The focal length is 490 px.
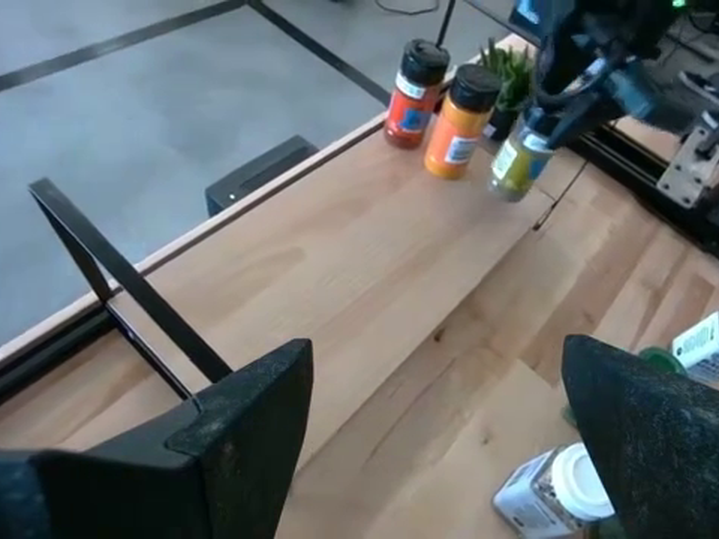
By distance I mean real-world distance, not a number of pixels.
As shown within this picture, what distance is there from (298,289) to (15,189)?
1.382m

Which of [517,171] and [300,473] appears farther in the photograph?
[517,171]

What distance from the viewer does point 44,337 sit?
0.392 m

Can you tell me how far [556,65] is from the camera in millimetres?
387

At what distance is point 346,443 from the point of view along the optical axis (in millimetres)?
395

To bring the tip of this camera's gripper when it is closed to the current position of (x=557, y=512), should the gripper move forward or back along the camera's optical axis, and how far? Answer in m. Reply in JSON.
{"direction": "forward", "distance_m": 0.198}

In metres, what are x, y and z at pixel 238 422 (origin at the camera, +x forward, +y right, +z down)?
(0.069, -0.017, 0.022)

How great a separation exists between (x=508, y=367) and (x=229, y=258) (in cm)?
27.4

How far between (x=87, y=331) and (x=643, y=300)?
0.552m

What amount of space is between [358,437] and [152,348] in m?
0.176

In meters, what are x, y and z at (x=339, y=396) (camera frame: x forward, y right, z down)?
(0.368, -0.015, 0.096)

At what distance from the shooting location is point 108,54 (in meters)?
1.790

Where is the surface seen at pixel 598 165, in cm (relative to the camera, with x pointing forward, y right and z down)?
(63.8, 32.4, -14.1)

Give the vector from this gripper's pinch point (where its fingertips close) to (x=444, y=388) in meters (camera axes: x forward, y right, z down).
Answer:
(0.325, 0.060, 0.087)

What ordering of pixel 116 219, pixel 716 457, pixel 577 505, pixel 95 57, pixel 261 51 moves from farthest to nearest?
pixel 261 51 > pixel 95 57 > pixel 116 219 > pixel 577 505 > pixel 716 457

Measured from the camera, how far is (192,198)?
1.499 m

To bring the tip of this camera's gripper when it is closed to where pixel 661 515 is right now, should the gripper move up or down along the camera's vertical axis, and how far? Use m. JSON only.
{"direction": "down", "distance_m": 0.018}

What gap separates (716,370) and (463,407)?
0.253 metres

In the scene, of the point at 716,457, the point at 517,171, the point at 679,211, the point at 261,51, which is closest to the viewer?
the point at 716,457

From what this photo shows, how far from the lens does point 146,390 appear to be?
395mm

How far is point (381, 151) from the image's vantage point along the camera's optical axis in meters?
0.520

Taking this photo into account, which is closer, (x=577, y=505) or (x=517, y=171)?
(x=577, y=505)

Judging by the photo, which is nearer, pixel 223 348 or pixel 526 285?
pixel 223 348

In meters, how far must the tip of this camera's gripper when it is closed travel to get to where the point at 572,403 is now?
0.031

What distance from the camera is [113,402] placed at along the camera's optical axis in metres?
0.387

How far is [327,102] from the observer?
1.837 meters

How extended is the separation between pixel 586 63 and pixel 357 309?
271 mm
